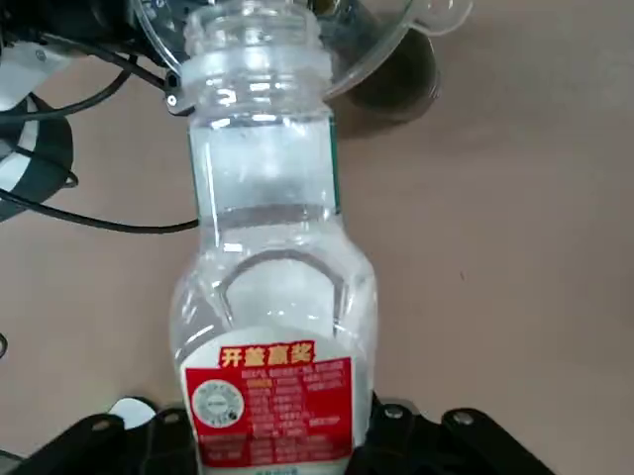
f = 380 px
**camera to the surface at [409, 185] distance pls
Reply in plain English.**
About 48.6 cm.

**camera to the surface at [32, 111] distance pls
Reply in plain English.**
About 24.4 cm.

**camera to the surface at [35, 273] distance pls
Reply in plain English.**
About 75.9 cm.

